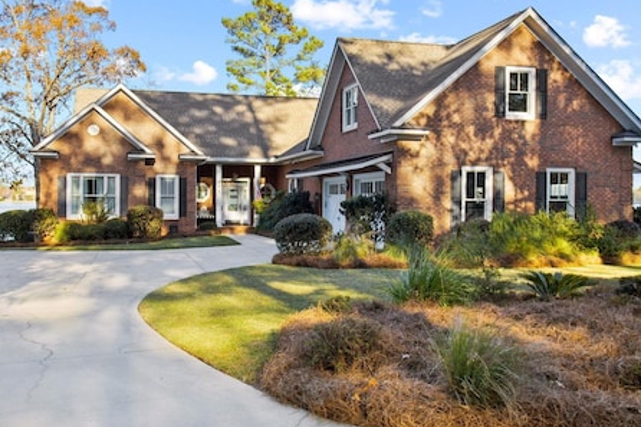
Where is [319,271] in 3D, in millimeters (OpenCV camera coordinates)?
(-20, 1219, 11849)

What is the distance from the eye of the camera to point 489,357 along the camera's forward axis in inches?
163

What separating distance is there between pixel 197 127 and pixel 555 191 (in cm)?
1662

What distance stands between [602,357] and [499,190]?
12442 millimetres

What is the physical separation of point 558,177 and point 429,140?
4565mm

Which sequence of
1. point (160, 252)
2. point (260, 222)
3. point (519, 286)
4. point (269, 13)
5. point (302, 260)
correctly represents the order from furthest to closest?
point (269, 13) → point (260, 222) → point (160, 252) → point (302, 260) → point (519, 286)

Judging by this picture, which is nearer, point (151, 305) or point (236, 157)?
point (151, 305)

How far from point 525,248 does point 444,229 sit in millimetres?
3194

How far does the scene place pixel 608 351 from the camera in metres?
5.14

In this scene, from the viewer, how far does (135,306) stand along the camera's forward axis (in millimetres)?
8088

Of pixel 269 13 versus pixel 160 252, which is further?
pixel 269 13

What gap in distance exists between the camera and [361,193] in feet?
63.4

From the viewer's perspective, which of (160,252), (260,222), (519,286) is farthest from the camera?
(260,222)

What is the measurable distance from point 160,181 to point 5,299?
14.5m

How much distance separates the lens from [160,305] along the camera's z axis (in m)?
8.10

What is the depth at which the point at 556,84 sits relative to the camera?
17408 millimetres

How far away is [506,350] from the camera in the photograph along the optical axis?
4.20 m

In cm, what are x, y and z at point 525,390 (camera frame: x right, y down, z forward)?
(145, 125, 399)

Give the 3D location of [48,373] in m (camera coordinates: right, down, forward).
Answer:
(-2.48, 1.45, 5.03)

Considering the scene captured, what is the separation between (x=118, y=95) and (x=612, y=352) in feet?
71.7

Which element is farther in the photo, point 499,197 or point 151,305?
point 499,197

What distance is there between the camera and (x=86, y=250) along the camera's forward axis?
16.7 metres

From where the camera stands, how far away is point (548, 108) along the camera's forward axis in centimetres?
1737
